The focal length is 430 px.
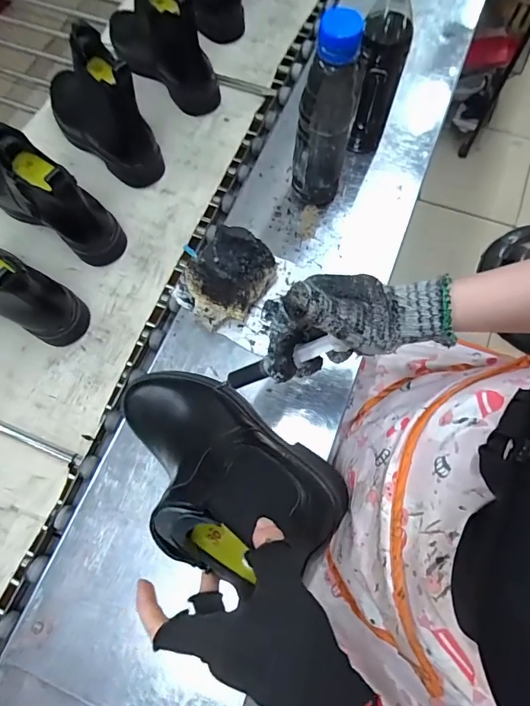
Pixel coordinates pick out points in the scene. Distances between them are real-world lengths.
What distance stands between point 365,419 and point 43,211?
1.479 feet

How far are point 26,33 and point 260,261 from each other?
2.382 feet

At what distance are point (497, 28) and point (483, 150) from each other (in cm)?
38.6

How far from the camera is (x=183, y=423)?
15.84 inches

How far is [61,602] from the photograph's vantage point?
0.423m

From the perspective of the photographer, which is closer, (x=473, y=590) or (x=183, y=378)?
(x=473, y=590)

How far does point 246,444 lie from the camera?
0.386m

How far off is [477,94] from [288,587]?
166.1 centimetres

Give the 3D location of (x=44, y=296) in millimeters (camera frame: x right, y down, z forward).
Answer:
(-243, -62, 469)

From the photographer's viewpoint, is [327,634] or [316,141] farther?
[316,141]

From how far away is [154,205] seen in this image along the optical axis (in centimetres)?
62.4

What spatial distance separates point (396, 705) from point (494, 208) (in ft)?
5.638

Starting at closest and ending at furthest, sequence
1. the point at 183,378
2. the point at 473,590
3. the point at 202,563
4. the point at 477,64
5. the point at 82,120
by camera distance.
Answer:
the point at 473,590 → the point at 202,563 → the point at 183,378 → the point at 82,120 → the point at 477,64

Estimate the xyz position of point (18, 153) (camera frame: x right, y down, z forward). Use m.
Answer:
(-0.282, -0.228, 0.485)

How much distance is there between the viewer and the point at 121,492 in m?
0.461

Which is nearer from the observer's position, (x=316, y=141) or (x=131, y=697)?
(x=131, y=697)

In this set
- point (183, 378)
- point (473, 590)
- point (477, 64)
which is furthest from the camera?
point (477, 64)

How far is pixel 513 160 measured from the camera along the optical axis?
153.2cm

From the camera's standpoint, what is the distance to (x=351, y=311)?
0.315 metres

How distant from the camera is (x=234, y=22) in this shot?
2.327 ft

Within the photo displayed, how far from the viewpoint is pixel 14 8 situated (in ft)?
2.660

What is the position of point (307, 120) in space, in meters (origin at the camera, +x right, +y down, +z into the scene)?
(0.046, -0.254, 0.466)

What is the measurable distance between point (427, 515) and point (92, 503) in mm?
337
